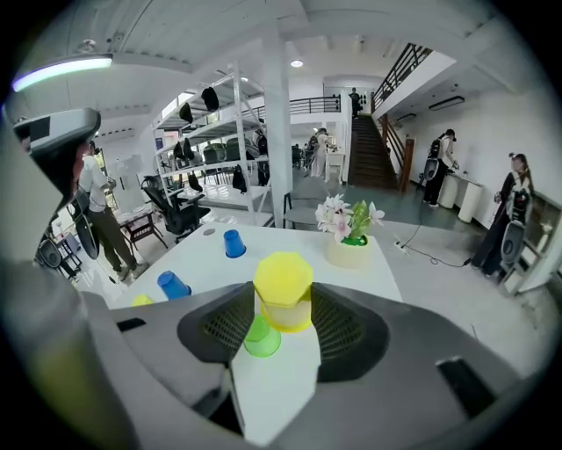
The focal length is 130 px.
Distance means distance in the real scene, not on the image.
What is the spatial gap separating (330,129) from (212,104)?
5995 mm

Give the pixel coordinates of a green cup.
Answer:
(261, 339)

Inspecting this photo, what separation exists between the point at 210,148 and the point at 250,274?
166.2 cm

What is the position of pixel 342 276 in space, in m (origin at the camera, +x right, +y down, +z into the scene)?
(0.163, 0.154, 0.333)

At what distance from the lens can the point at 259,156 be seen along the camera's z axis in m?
1.482

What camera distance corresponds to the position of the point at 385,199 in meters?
2.134

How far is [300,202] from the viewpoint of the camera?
168.4 centimetres

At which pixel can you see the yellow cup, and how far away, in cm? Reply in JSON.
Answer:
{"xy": [283, 281], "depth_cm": 11.0}

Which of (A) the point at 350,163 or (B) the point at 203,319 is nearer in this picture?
(B) the point at 203,319

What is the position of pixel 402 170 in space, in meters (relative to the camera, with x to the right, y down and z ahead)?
(2.869, -1.190, 2.437)

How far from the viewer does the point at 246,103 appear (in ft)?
3.321

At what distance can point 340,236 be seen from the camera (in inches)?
13.08

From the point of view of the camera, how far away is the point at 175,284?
254mm

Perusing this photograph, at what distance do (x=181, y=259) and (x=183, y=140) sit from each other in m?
1.699

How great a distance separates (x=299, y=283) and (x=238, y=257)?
1.185 feet

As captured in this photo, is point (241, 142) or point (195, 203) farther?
point (195, 203)

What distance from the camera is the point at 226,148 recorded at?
1.335m

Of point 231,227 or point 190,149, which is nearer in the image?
point 231,227

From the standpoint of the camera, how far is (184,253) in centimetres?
44.5
